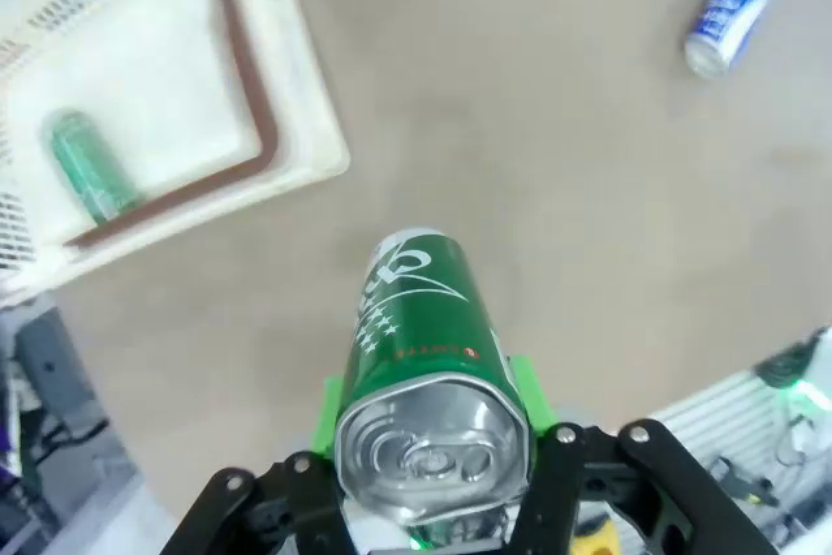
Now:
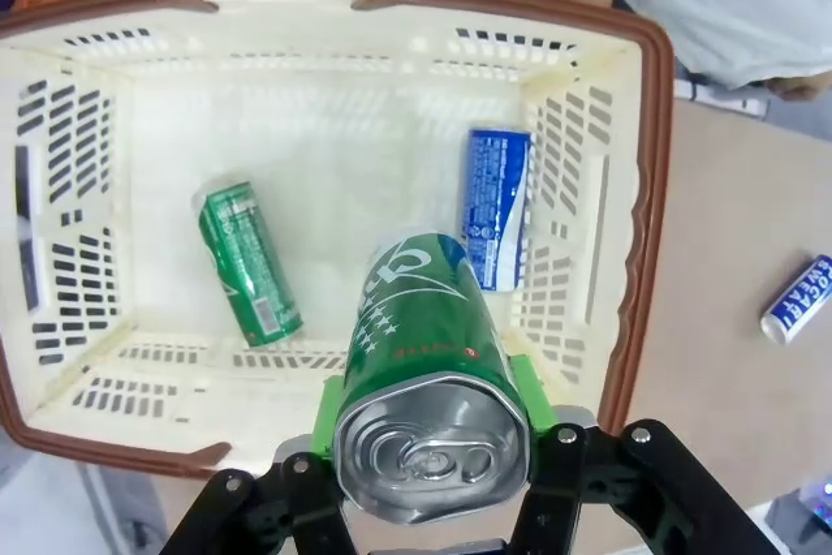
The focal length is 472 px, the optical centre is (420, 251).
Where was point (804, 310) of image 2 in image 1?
[732, 13]
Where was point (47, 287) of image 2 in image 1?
out of view
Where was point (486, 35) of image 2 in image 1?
out of view
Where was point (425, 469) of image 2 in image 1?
moved
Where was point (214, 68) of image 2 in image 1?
[44, 49]
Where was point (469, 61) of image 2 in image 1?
out of view
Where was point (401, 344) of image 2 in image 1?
on the gripper
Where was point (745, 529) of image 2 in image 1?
on the gripper
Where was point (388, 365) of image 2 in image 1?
on the gripper
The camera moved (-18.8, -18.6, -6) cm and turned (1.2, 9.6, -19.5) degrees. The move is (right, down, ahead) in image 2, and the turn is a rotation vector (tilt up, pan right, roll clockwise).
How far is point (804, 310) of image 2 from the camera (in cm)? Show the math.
Match in image 1: (732, 13)
Lens distortion: too large to triangulate
Estimated depth ≈ 44.4 cm
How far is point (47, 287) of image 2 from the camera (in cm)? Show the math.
Match in image 1: out of view, so can't triangulate
Estimated depth ≈ 26.0 cm
